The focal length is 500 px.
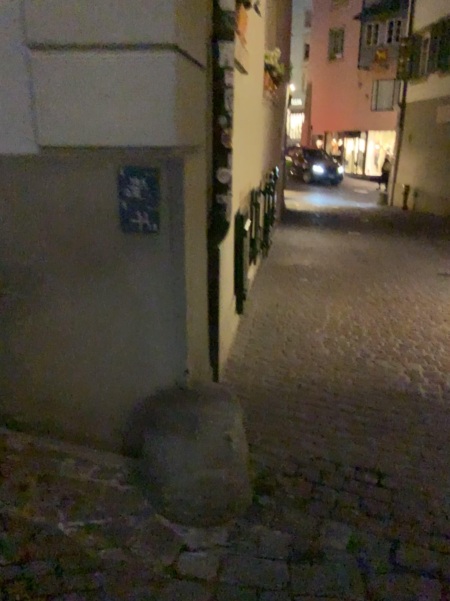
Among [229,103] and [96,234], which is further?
[229,103]

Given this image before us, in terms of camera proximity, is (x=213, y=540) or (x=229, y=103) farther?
(x=229, y=103)

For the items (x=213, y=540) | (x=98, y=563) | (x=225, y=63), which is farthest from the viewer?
(x=225, y=63)

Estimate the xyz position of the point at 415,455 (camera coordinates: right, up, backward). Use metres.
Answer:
(0.91, -0.77, -2.38)

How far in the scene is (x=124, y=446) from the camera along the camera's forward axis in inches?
82.0

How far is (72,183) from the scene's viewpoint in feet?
5.88

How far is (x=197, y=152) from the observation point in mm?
2174

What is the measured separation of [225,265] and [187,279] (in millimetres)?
1489

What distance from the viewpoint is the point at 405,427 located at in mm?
2645

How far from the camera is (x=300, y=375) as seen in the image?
3242 mm

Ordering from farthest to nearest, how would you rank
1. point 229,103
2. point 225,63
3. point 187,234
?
point 229,103 > point 225,63 > point 187,234

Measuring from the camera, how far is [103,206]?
1.80 metres

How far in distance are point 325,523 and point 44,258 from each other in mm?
1478

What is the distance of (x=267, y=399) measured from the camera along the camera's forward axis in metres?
2.90

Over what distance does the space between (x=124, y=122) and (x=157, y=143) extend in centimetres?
14

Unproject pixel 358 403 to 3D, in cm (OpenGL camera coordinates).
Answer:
(78, -64, -289)

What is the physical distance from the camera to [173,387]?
2.00 m

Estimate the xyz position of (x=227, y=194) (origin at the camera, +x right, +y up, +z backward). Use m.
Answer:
(0.02, 0.53, -2.65)

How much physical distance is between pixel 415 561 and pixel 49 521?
129cm

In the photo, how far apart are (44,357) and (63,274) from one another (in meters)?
0.37

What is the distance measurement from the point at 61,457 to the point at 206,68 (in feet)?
5.78

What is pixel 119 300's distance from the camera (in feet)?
6.28

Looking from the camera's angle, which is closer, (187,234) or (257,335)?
(187,234)
